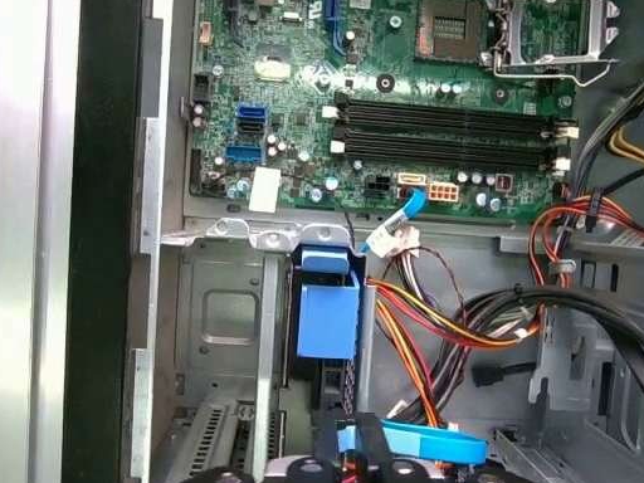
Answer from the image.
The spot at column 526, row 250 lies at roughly 33cm from the camera.
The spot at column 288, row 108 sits 31cm from the camera.
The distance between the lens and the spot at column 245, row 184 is 31cm.
